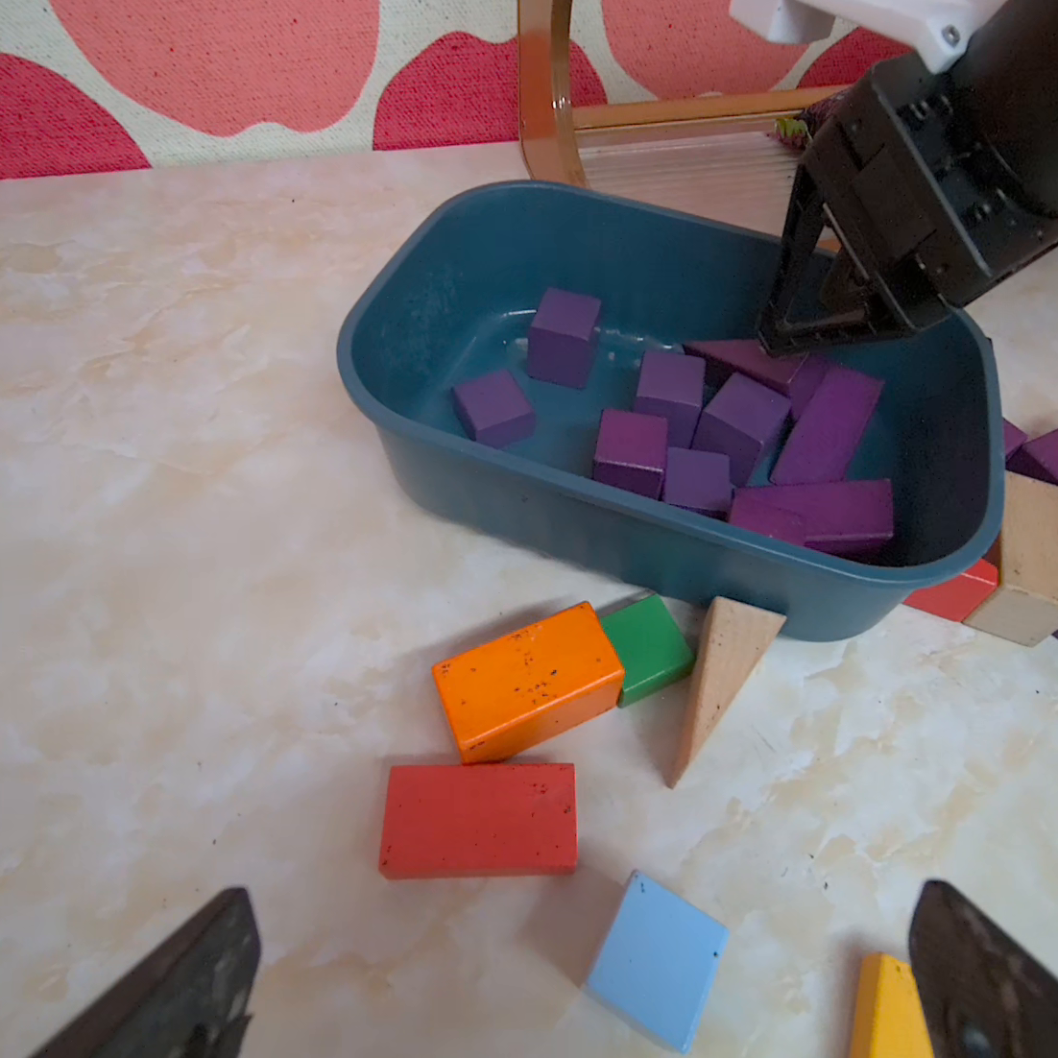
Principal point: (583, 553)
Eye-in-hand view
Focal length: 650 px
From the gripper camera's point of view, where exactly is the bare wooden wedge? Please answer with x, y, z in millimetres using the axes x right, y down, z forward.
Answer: (48, 40, 215)
